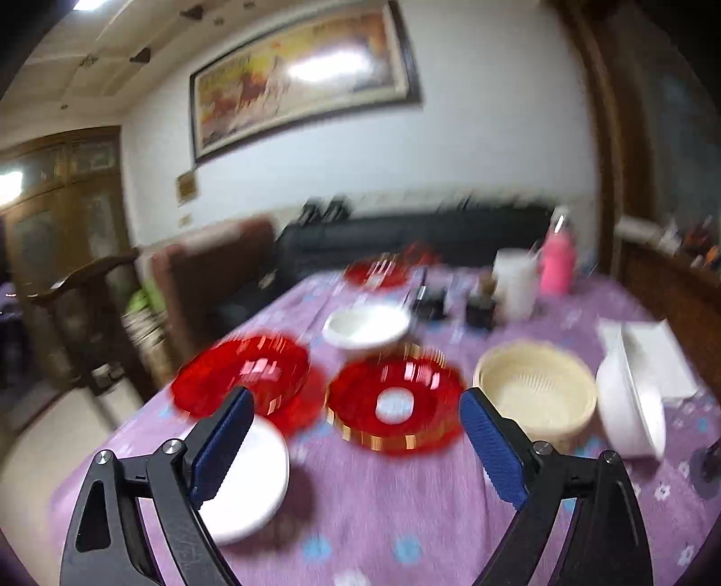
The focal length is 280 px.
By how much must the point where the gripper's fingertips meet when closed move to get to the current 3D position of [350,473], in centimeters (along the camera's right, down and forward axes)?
(-0.6, 11.8, 10.3)

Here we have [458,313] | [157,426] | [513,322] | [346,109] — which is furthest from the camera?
[346,109]

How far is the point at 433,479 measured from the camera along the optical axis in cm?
21.2

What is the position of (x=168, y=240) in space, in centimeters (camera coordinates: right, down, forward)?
(-194.7, -73.6, 233.5)

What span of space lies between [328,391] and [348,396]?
2.6 cm

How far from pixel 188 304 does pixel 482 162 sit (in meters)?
1.876

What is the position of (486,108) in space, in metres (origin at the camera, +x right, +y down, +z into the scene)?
(0.809, -1.258, 1.231)

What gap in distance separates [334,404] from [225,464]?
22.9 centimetres

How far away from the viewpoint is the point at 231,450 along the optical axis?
8.3 centimetres

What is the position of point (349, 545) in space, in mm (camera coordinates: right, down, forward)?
(-5, 186, 161)

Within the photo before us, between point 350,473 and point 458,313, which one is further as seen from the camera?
point 458,313

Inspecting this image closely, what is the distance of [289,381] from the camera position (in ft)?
1.161

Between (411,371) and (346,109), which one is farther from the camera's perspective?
(346,109)

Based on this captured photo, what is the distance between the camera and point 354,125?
151.2 centimetres

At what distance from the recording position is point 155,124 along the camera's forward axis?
5.904 feet

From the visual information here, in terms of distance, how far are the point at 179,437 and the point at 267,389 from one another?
0.473ft

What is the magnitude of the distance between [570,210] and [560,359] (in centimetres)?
169.9

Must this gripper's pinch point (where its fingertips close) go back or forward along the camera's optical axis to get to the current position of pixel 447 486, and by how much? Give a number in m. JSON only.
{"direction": "forward", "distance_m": 0.072}

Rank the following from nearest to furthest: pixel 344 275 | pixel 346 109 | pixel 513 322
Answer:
1. pixel 513 322
2. pixel 344 275
3. pixel 346 109

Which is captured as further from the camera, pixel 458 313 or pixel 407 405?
pixel 458 313

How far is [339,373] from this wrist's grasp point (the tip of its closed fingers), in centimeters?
21.6

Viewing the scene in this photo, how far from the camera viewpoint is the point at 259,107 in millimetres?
1573

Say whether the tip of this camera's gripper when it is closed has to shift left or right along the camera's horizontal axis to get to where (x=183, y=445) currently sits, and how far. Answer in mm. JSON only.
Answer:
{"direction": "left", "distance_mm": 54}

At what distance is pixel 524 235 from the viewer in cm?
130.0

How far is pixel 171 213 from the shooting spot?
7.206ft

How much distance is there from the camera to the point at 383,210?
1.708 meters

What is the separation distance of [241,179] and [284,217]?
1.682ft
